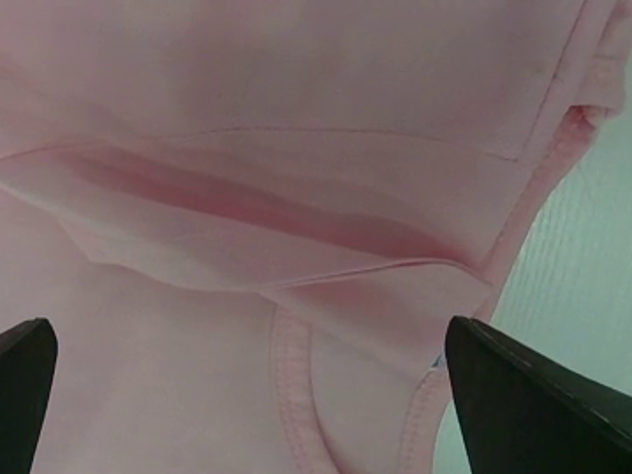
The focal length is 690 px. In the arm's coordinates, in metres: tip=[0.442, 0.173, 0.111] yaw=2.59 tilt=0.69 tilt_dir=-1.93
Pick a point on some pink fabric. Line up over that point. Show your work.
Pink fabric: pixel (242, 136)
Spot straight below the gripper: (292, 251)
Gap right in the image: about -0.017 m
Gap up in the image: about 0.040 m
Image right, in the arm's axes = (cos(yaw), sin(yaw)) = (cos(2.59), sin(2.59)) = (-0.852, 0.524)
Image up, in the arm's axes = (-sin(yaw), cos(yaw)) = (-0.524, -0.852)
Move = gap right * image right + gap up * image up = -0.017 * (-0.852, 0.524) + 0.040 * (-0.524, -0.852) = (-0.006, -0.043) m
New position = tip + move = (0.442, 0.173) + (-0.006, -0.043) = (0.436, 0.130) m
Length of the move = sqrt((-0.006)^2 + (-0.043)^2) = 0.043 m
Lined up to begin with (within 0.02 m)? 0.043 >= 0.02, so no
